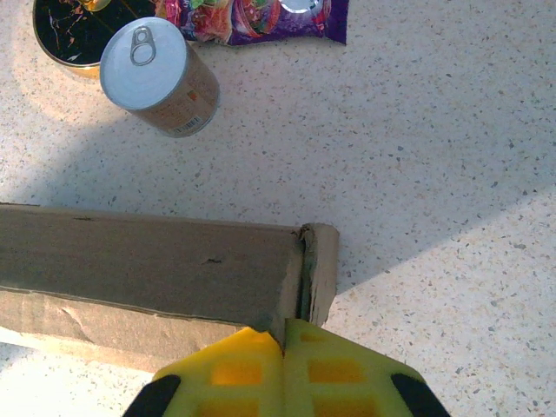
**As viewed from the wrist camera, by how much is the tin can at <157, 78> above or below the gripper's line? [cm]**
5.0 cm up

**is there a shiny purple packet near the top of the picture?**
yes, there is

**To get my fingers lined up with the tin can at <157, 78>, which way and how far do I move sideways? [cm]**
9.3 cm to the left

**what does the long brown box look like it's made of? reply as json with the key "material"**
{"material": "cardboard"}

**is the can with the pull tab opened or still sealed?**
still sealed

